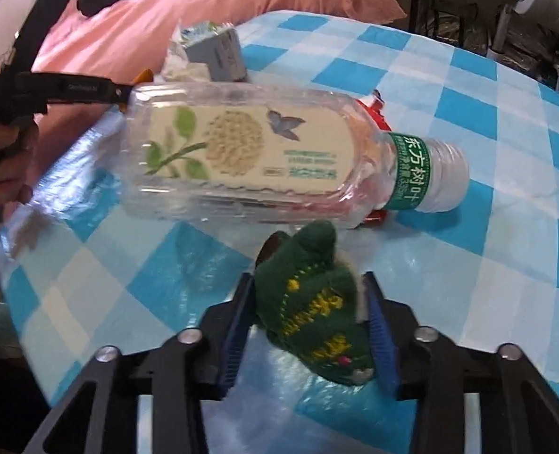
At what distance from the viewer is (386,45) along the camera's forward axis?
0.859 feet

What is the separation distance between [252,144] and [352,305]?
69 mm

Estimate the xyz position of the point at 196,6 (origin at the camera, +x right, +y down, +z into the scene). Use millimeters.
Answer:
(-129, -311, 315)

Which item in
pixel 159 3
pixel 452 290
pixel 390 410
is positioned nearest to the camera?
pixel 390 410

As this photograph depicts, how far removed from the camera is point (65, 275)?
15.8cm

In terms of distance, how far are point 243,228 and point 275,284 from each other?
0.06 m

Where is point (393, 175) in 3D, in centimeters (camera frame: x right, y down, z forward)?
(4.7, -2.1, 11.3)

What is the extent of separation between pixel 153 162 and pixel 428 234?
0.450ft

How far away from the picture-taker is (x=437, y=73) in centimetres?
22.4

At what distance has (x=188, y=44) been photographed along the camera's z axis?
18.0 cm

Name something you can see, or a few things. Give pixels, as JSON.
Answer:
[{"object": "clear plastic bottle", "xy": [252, 158]}]

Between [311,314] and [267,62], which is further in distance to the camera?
[267,62]

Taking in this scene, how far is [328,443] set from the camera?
0.10 metres

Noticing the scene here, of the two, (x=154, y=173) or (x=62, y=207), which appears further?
(x=62, y=207)

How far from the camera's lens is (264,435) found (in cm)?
10.2

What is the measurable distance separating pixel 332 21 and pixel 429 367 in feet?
1.29

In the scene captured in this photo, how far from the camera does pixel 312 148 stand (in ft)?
0.34

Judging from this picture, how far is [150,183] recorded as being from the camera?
10.2 centimetres
